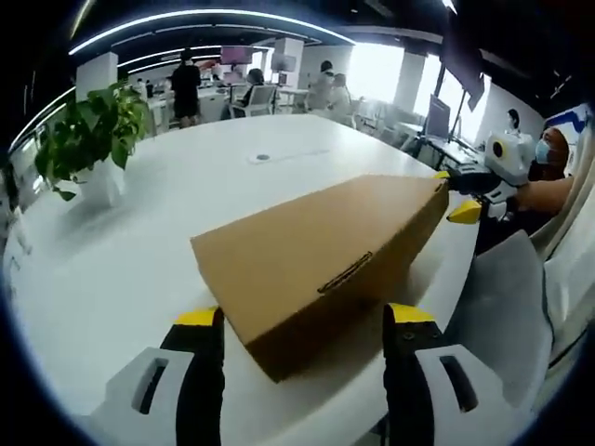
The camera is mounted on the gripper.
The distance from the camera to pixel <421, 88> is 3241 millimeters.
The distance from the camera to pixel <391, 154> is 788 millimeters.
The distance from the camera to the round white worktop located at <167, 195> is 370 millimeters.
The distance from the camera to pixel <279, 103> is 4167 millimeters.
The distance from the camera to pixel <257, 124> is 869 millimeters.
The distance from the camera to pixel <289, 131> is 812 millimeters.
